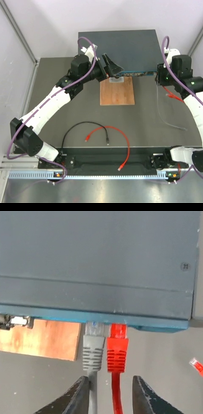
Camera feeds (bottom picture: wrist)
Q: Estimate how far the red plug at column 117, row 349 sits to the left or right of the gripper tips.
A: 4 mm right
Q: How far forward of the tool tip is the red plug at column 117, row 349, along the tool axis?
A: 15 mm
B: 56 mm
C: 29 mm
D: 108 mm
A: A: 15 mm
